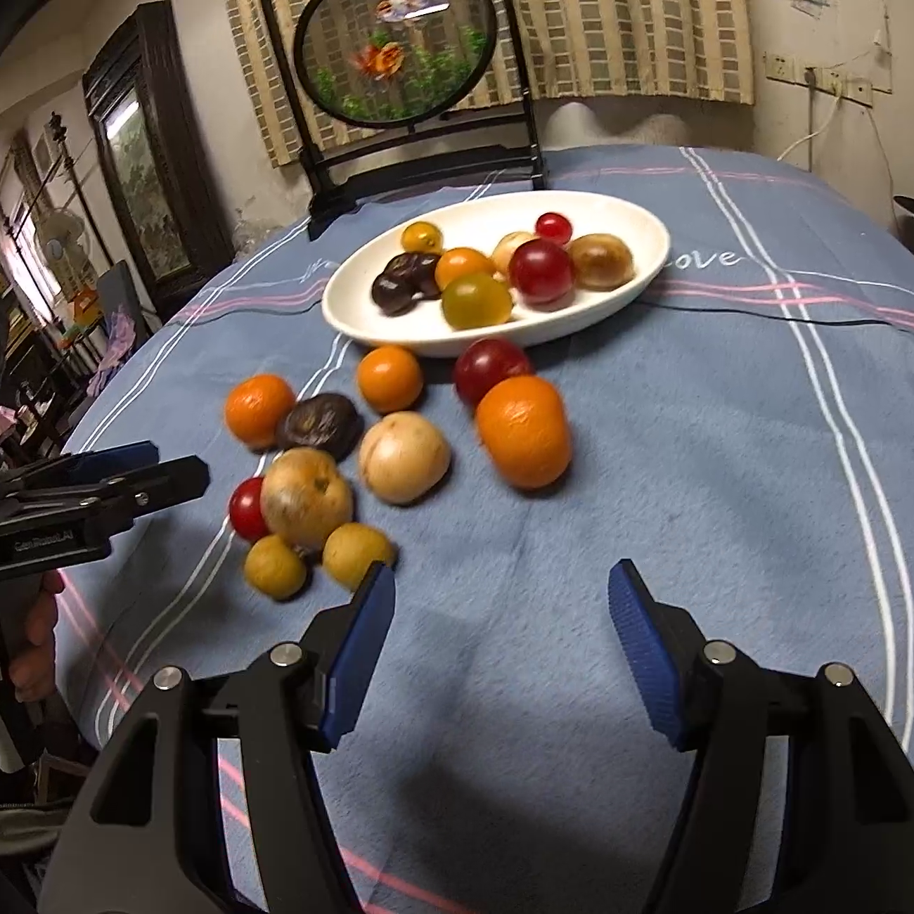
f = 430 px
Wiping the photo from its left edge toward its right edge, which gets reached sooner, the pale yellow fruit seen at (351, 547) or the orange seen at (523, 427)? the pale yellow fruit
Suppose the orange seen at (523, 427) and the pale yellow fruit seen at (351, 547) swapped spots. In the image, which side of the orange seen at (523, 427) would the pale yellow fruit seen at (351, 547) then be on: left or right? right
